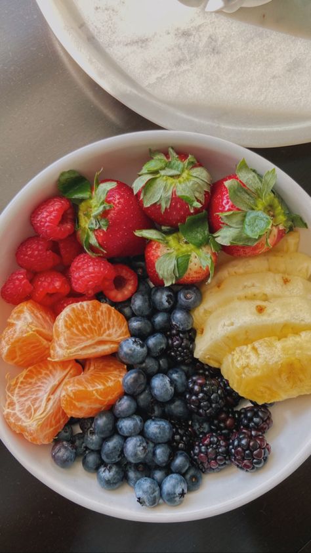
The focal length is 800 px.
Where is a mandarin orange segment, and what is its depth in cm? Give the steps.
Pixel: (39, 400)
Edges: (23, 435), (56, 362)
Size in pixels = sqrt((56 - 23)**2 + (435 - 362)**2) = 80 px
True size ~ 3.8 cm
Distance from the camera = focal length * true size / size in pixels = 800 * 3.8 / 80 = 38.0 cm
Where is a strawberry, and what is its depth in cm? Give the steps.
Pixel: (249, 212)
Edges: (229, 175), (268, 249)
Size in pixels = sqrt((268 - 229)**2 + (249 - 175)**2) = 84 px
True size ~ 3.8 cm
Distance from the camera = focal length * true size / size in pixels = 800 * 3.8 / 84 = 36.2 cm
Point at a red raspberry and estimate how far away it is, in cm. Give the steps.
Pixel: (90, 274)
Edges: (70, 278), (113, 268)
Size in pixels = sqrt((113 - 70)**2 + (278 - 268)**2) = 44 px
True size ~ 2.1 cm
Distance from the camera = focal length * true size / size in pixels = 800 * 2.1 / 44 = 38.2 cm
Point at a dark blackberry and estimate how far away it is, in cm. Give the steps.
Pixel: (248, 450)
Edges: (235, 431), (261, 467)
Size in pixels = sqrt((261 - 235)**2 + (467 - 431)**2) = 44 px
True size ~ 2.1 cm
Distance from the camera = focal length * true size / size in pixels = 800 * 2.1 / 44 = 38.2 cm
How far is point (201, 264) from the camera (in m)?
0.370
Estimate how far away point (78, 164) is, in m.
0.380
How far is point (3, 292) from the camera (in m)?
0.382
